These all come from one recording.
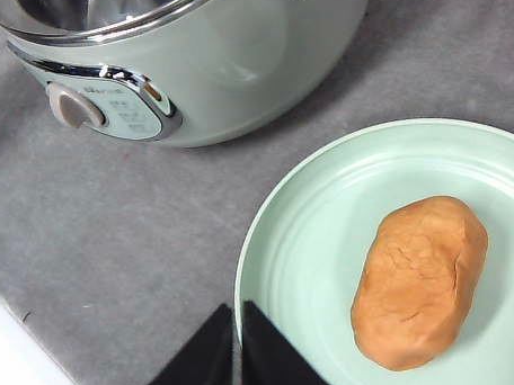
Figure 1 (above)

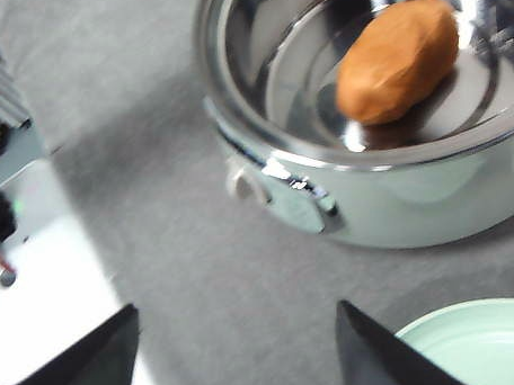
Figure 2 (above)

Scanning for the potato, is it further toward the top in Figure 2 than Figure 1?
Yes.
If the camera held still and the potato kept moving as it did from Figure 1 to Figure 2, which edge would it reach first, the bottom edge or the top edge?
The top edge.
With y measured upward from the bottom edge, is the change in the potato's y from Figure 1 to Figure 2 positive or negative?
Positive.
